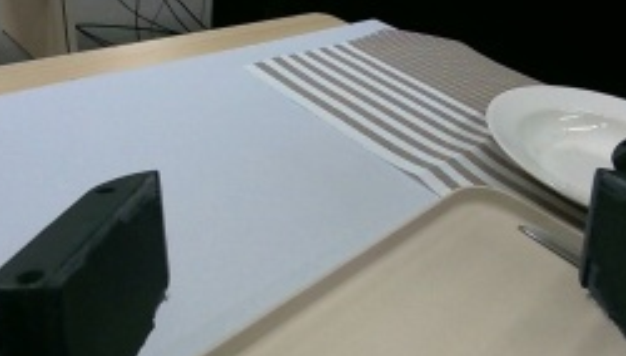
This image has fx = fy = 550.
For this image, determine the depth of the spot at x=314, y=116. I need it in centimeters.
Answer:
48.1 cm
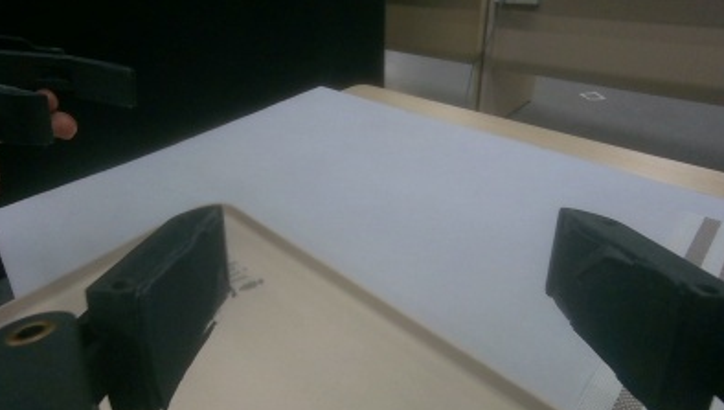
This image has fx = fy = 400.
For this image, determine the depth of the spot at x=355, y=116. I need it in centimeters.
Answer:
59.0 cm
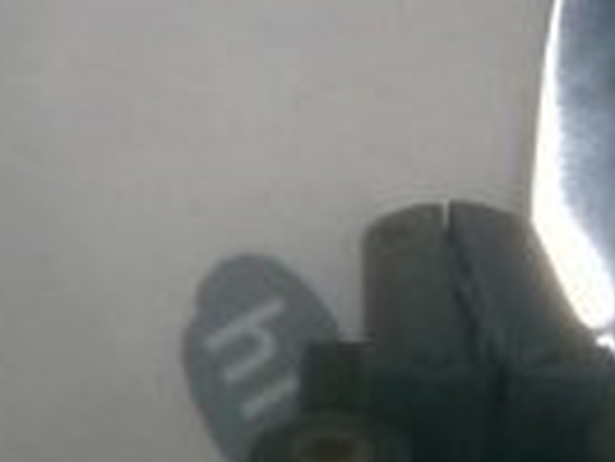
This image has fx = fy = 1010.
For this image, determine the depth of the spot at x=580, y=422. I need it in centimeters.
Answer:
7.5 cm
